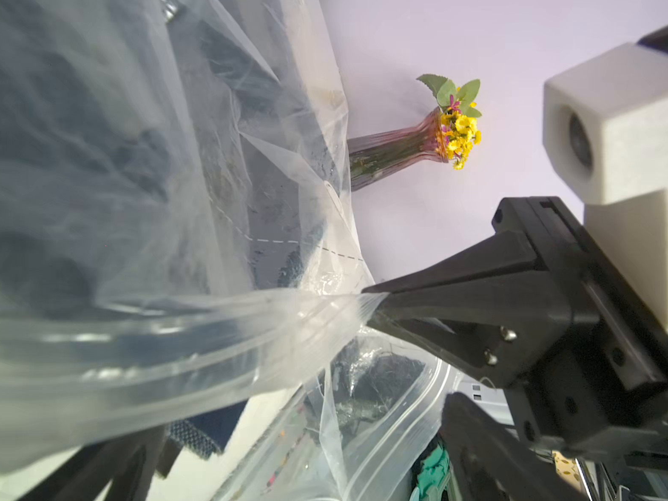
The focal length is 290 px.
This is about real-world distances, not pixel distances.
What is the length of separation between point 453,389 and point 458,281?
332mm

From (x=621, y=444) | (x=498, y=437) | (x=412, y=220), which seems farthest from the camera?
(x=412, y=220)

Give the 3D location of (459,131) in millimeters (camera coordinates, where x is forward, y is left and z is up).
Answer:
(533, -222, 201)

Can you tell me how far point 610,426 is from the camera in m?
0.12

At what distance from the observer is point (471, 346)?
16.1 centimetres

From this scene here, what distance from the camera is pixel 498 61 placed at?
0.57 m

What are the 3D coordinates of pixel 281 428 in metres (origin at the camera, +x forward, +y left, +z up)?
(0.372, 0.070, -0.217)

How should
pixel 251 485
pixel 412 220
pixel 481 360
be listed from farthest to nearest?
1. pixel 412 220
2. pixel 251 485
3. pixel 481 360

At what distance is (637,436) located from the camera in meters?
0.12

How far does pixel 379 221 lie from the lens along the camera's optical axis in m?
0.70

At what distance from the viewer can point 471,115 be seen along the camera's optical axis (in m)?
0.55

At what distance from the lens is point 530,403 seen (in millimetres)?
145

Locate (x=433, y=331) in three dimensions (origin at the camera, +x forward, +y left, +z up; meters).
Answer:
(0.164, -0.054, -0.042)

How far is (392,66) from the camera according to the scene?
2.088 feet

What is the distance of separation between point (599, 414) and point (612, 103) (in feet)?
0.35

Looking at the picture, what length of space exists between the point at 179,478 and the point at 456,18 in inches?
31.59

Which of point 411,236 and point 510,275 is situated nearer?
point 510,275

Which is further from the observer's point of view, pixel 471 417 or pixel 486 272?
pixel 486 272

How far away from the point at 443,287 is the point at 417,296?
1.3cm

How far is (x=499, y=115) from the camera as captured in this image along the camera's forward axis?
1.919 feet

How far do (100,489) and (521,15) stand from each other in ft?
2.55

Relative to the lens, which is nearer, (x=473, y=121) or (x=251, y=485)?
(x=251, y=485)

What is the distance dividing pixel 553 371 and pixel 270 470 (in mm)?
337
